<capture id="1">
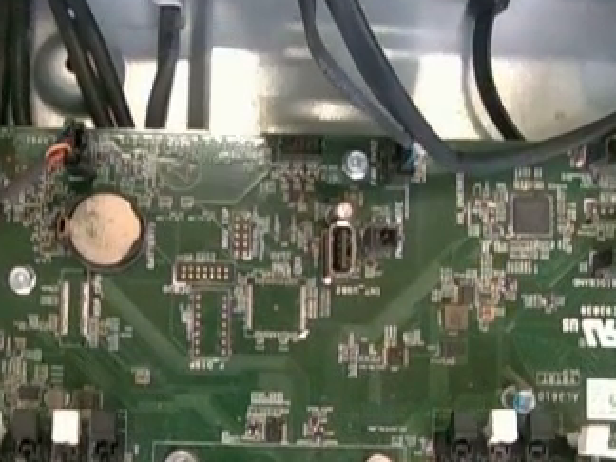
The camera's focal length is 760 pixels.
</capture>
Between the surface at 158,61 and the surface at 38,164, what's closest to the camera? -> The surface at 38,164 is closer to the camera.
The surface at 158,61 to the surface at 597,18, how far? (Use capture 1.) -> roughly 14.0cm
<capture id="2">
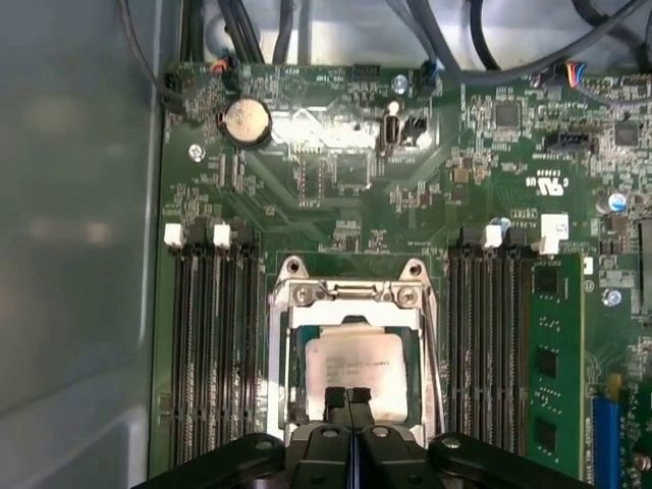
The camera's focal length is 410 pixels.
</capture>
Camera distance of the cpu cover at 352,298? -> Close to 18.0cm.
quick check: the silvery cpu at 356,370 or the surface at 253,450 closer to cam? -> Should be the surface at 253,450.
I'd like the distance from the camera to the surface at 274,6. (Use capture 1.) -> 24.6cm, roughly.
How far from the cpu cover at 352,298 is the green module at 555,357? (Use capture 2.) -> Estimated: 8.6cm.
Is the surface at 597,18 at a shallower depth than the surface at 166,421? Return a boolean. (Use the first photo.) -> False
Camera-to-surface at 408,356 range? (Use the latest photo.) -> Roughly 18.2cm.
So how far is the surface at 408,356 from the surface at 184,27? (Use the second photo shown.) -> It comes to 19.6cm.
